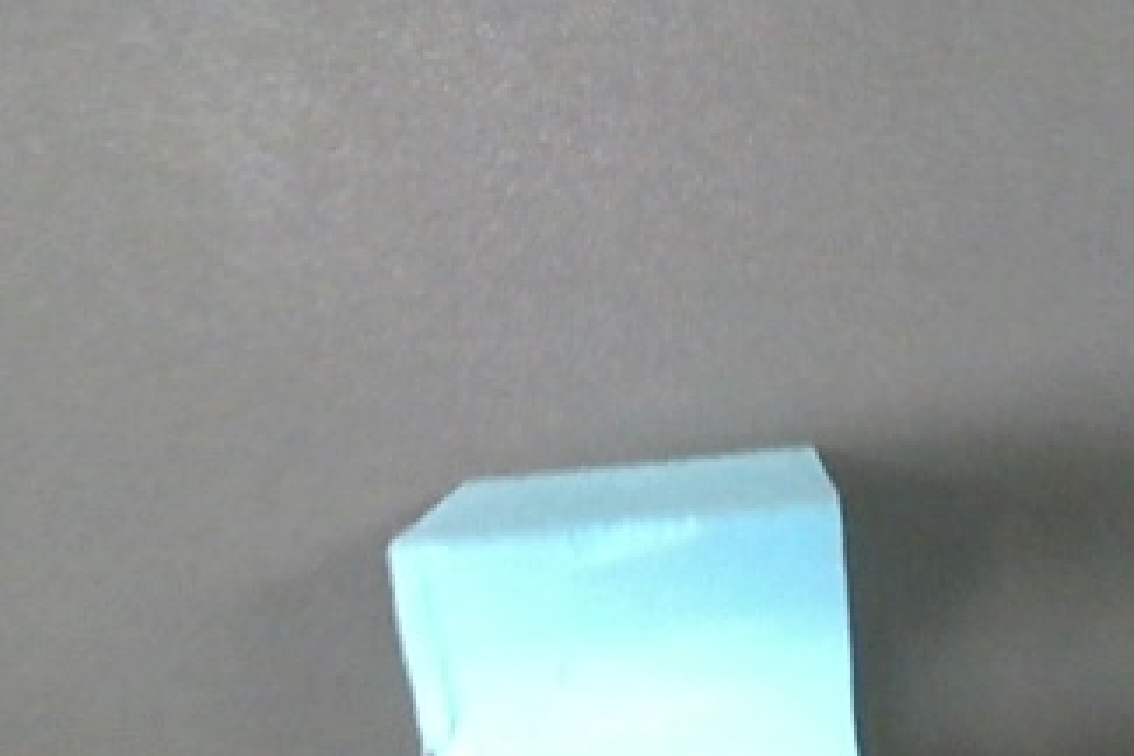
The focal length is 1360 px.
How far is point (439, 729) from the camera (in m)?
0.172
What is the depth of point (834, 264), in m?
0.216
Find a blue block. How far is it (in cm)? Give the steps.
Position in the image: (621, 631)
Opposite edges: (423, 746), (852, 707)
Apparent size = sqrt((852 - 423)^2 + (746 - 707)^2) = 431 px
Real size ≈ 5.4 cm
Distance = focal length * real size / apparent size = 1360 * 5.4 / 431 = 17.0 cm
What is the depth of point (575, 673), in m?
0.170
